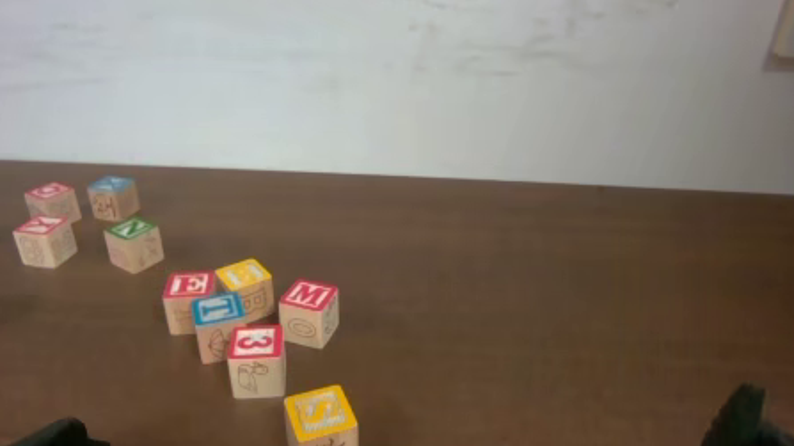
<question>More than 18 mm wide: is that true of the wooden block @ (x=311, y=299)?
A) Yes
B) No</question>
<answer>A</answer>
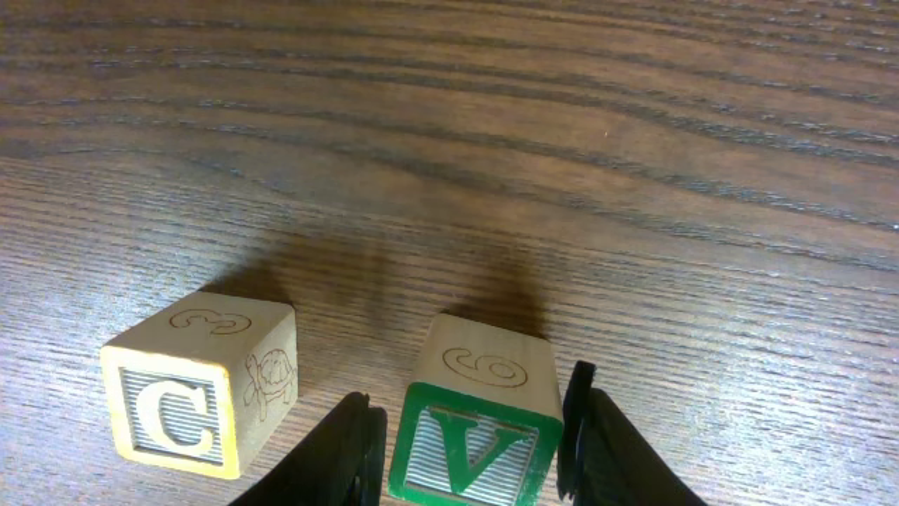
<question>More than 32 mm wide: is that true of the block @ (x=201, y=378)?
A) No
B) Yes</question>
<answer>B</answer>
